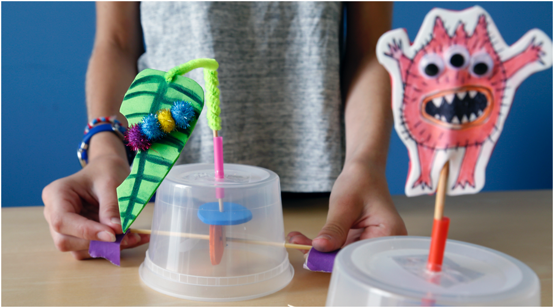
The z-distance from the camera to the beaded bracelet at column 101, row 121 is 580 mm.
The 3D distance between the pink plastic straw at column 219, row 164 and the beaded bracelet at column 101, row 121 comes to 203 mm.
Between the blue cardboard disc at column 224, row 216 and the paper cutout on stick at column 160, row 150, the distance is 65 mm.
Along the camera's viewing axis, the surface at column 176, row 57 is 652 mm out.
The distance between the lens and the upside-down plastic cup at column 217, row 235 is 412 mm.
